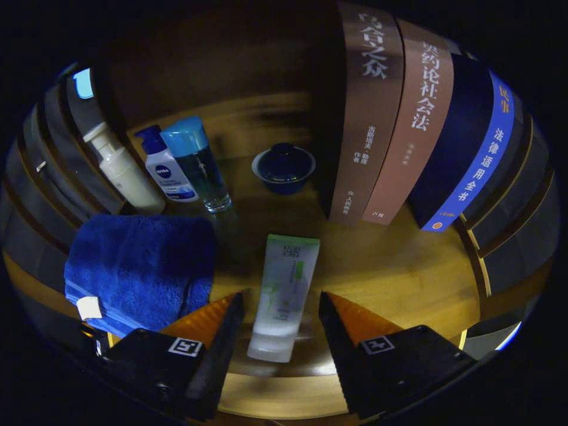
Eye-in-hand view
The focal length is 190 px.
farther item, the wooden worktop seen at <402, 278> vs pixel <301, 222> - Pixel <301, 222>
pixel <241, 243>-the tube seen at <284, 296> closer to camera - The tube seen at <284, 296>
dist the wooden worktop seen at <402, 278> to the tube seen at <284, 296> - 12.4 cm
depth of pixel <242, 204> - 24.3 cm
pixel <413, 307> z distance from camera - 14.2 cm
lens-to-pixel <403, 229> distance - 20.1 cm
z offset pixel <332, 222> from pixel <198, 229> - 4.7 cm
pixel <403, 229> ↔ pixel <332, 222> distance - 9.0 cm
